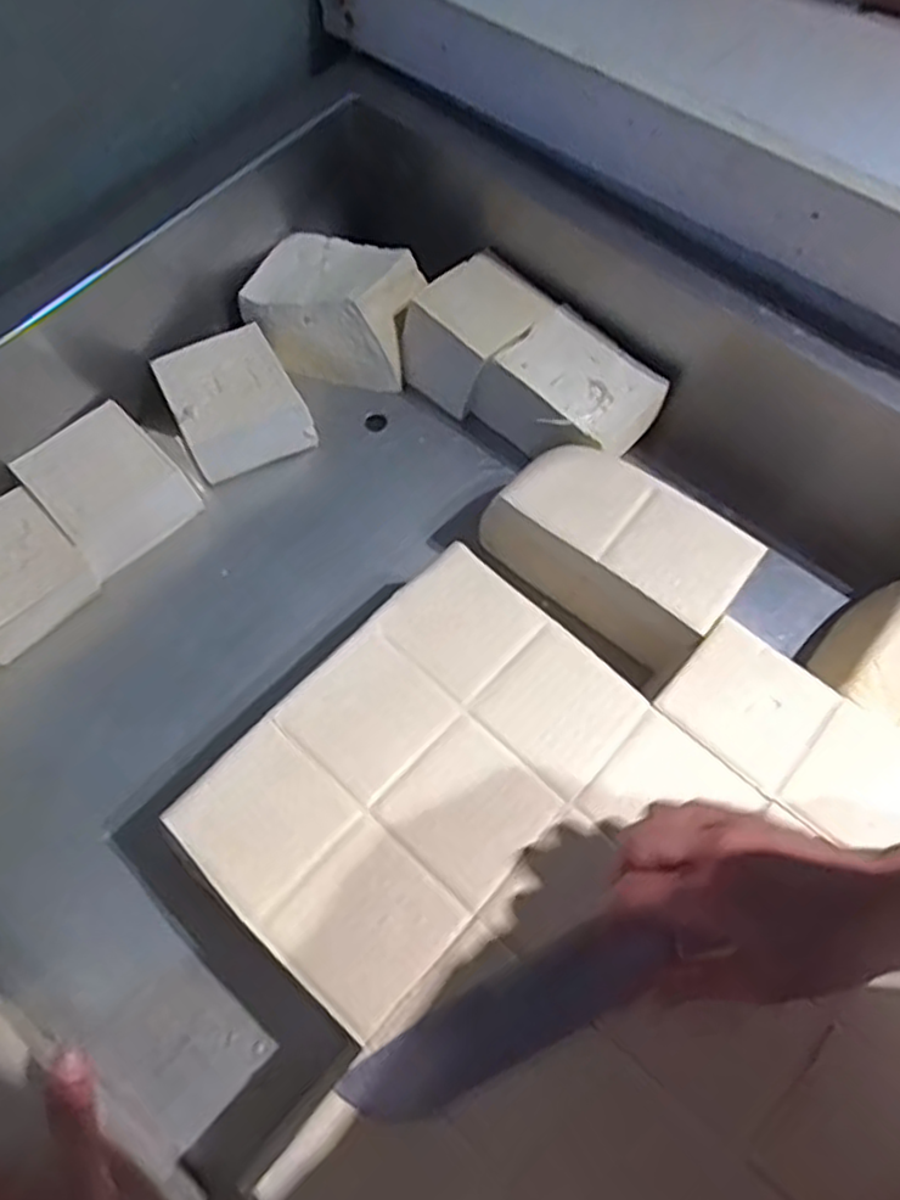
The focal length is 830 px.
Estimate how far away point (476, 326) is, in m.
0.653
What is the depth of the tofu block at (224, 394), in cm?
67.6
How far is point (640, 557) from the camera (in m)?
0.560
